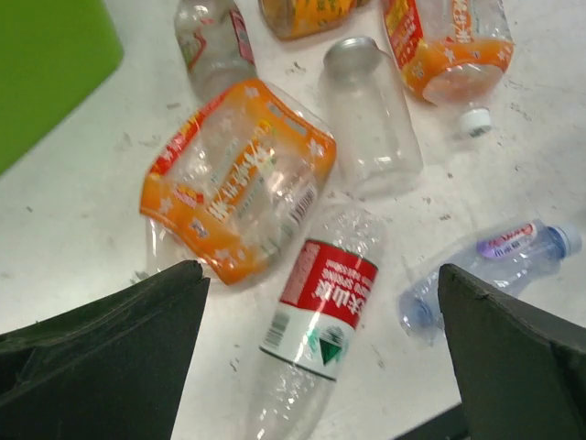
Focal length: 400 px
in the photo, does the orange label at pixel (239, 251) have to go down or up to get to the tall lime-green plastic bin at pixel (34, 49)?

Up.

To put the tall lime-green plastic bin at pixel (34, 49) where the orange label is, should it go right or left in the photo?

Right.

